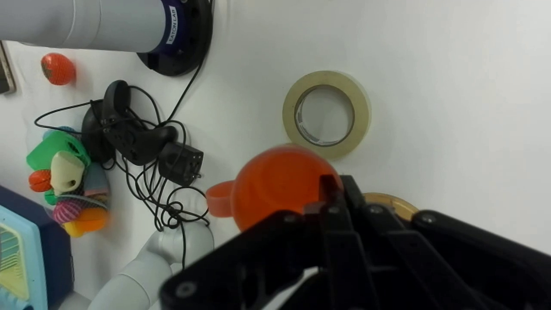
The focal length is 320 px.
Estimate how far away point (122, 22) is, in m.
0.373
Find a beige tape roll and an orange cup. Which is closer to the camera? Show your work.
Beige tape roll: pixel (332, 150), depth: about 41.4 cm
Orange cup: pixel (274, 185), depth: about 17.3 cm
Depths: 17.3 < 41.4
Closer to the camera: orange cup
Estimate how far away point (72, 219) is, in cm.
60.3
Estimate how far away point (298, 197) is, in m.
0.171
